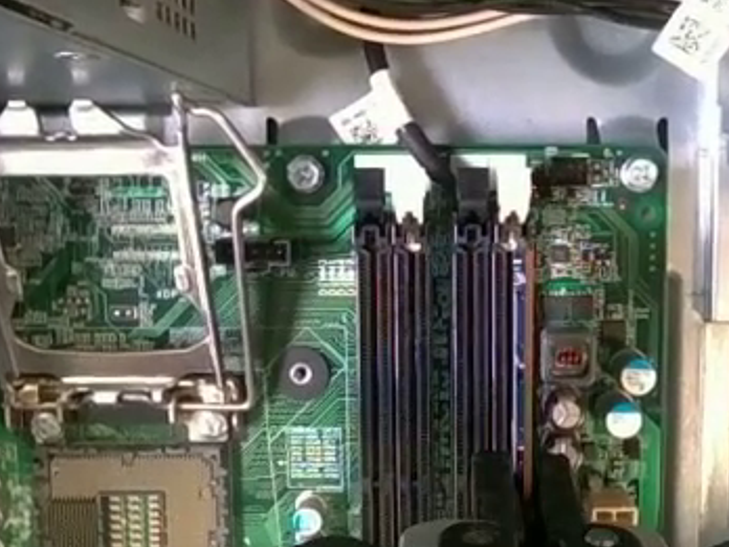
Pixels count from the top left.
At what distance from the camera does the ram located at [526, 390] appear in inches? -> Around 6.6 inches
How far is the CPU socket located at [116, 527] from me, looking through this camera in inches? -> Around 7.6 inches
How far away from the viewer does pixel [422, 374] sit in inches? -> Around 7.0 inches
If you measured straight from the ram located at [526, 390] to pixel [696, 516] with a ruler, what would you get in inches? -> Around 2.5 inches
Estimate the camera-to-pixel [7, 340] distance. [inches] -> Around 7.2 inches
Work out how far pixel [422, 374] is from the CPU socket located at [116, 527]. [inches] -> Around 3.0 inches
